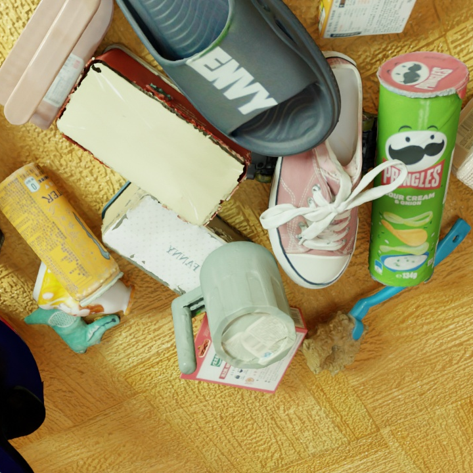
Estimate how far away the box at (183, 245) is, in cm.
64.4
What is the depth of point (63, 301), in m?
0.640
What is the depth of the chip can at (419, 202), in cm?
57.7
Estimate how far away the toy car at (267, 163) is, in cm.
59.3
